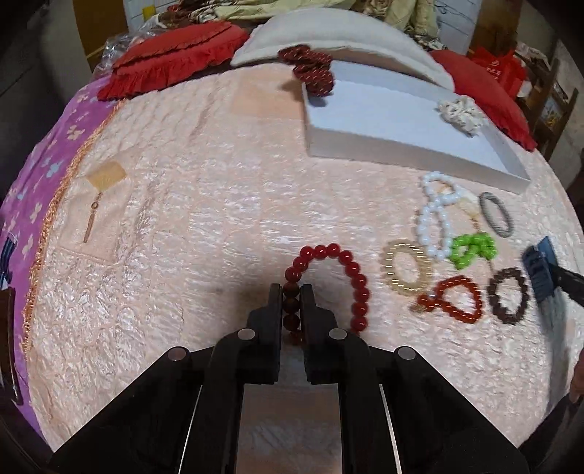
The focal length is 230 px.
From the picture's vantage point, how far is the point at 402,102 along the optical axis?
0.868ft

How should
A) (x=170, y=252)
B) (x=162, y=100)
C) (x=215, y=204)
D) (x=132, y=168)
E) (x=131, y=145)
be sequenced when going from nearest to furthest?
(x=170, y=252), (x=215, y=204), (x=132, y=168), (x=131, y=145), (x=162, y=100)

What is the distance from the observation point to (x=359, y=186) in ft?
0.586

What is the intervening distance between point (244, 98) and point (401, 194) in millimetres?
221

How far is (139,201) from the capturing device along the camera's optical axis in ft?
0.546

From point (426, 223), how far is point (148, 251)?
8.75 inches

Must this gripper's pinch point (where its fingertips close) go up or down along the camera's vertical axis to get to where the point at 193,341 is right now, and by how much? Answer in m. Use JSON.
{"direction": "down", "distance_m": 0.027}

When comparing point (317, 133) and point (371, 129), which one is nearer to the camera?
point (317, 133)

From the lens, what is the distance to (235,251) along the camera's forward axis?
0.147 meters

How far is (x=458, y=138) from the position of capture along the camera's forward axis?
234mm

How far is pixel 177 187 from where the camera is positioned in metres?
0.173

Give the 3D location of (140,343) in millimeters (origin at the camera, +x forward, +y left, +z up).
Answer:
(112, 98, -69)

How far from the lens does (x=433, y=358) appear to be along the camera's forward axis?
0.113 m

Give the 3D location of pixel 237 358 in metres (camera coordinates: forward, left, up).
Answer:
(0.062, 0.016, -0.037)

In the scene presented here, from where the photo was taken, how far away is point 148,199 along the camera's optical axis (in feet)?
0.549

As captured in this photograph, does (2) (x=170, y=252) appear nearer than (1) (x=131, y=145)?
Yes

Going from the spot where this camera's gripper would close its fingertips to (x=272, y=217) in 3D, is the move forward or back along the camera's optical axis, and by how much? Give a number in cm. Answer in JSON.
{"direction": "forward", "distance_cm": 3.0}

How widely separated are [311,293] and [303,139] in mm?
157

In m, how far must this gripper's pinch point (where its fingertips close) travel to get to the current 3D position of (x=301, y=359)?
0.038

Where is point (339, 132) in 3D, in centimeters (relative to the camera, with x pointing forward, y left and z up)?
(16.8, -4.1, 8.8)

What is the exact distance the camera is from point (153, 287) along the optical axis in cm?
13.2

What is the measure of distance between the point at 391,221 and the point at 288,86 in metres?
0.238

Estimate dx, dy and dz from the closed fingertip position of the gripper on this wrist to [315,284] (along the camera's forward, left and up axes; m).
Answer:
(0.008, -0.017, 0.006)

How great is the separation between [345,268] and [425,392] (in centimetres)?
10.2

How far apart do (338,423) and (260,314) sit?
0.287 ft

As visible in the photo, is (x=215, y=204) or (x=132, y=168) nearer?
(x=215, y=204)

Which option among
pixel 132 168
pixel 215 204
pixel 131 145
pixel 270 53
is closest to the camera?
pixel 215 204
